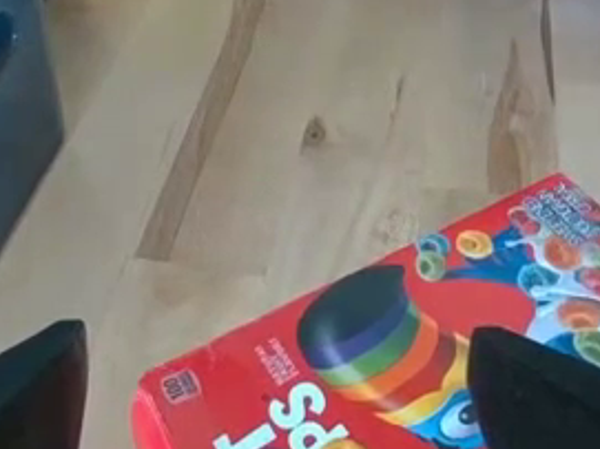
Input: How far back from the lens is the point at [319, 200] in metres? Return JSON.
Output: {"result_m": 0.244}
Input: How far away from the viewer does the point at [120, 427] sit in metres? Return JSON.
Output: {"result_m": 0.190}
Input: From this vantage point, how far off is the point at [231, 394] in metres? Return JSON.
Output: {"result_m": 0.154}
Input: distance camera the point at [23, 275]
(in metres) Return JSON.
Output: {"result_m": 0.224}
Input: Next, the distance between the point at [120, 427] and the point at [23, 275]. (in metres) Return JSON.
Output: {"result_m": 0.066}
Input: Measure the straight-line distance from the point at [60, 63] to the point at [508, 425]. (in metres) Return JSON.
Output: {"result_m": 0.258}
